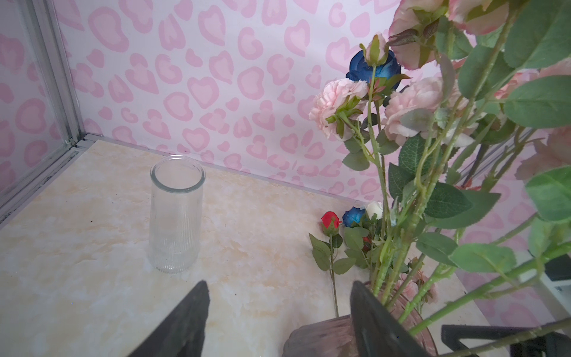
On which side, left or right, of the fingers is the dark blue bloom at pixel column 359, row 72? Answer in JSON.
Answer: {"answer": "right"}
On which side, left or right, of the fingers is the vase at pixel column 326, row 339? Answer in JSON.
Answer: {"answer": "right"}
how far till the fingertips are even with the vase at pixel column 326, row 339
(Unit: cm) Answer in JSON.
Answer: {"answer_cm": 8.5}
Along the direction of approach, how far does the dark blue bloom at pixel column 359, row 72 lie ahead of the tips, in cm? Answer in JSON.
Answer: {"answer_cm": 23.4}
